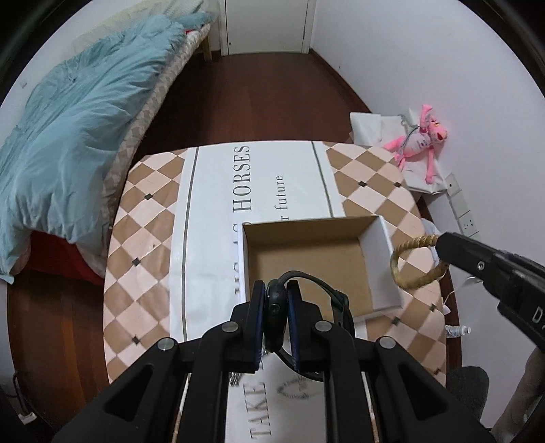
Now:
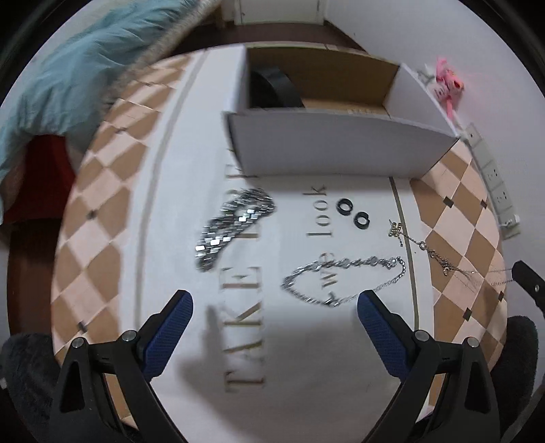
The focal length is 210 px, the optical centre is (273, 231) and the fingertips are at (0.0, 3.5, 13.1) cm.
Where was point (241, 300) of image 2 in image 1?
[256, 398]
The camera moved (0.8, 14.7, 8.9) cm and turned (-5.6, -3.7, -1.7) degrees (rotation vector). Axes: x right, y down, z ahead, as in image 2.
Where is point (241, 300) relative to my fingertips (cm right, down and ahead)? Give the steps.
In image 1: (256, 398)
Lens distortion: too large to triangulate
Depth by eye: about 14.0 cm
Right of the camera: about -2.2 cm
Down from the camera: about 4.8 cm
Offset = (right, down, depth) - fingertips = (-2.2, 4.8, 14.0) - (0.0, 3.5, 13.1) = (-2.2, 1.3, 0.9) cm
Would closing now pinch that exact spot? maybe
